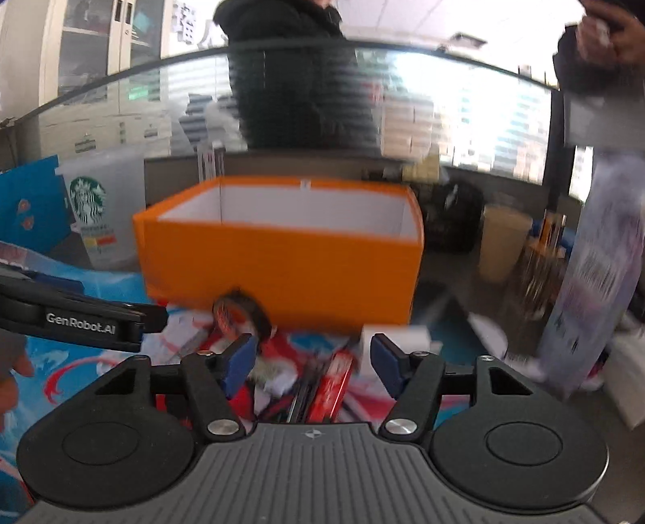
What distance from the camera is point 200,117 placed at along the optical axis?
52.2 cm

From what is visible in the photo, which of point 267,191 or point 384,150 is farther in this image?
point 384,150

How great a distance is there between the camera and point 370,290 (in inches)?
9.91

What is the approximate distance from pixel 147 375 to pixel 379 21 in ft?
15.285

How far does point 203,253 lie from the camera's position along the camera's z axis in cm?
26.8

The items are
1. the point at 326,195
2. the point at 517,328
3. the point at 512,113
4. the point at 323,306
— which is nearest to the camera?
the point at 323,306

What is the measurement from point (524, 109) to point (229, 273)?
2.024ft

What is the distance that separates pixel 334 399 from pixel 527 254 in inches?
11.22

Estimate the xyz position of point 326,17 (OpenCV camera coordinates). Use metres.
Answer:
(0.015, -0.508, 0.475)

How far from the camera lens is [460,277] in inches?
15.97

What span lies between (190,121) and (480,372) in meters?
0.634

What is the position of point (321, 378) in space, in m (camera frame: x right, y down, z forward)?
(0.000, 0.093, 0.228)

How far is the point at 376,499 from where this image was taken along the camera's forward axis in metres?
0.037

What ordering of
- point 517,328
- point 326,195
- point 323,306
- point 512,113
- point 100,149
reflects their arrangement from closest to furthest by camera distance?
point 323,306
point 517,328
point 326,195
point 512,113
point 100,149

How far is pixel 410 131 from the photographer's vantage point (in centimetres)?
50.8

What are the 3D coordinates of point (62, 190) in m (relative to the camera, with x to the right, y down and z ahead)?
(-0.583, -0.166, 0.477)

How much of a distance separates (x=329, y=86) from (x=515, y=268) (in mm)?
439

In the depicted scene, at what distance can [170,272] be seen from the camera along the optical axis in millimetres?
290

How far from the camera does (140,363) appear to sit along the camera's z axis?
76 mm

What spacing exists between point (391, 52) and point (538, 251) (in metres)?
0.416

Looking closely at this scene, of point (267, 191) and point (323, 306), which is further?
point (267, 191)

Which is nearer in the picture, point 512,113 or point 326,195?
point 326,195

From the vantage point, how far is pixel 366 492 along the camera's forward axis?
0.126 ft
